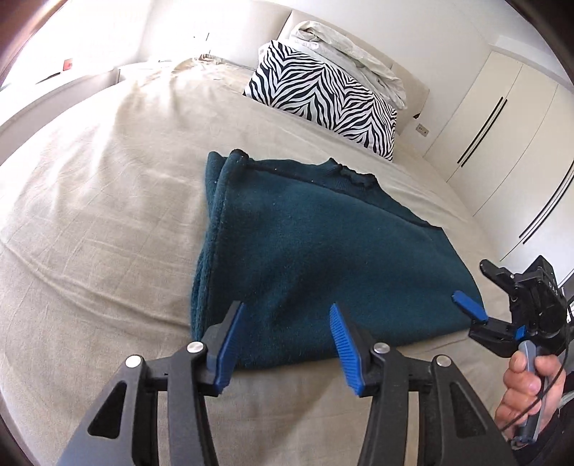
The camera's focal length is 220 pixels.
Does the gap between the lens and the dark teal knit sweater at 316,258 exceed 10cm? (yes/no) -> yes
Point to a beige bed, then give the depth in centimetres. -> 108,215, 14.3cm
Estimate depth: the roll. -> can't see any roll
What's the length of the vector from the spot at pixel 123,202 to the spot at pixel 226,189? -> 10.8cm
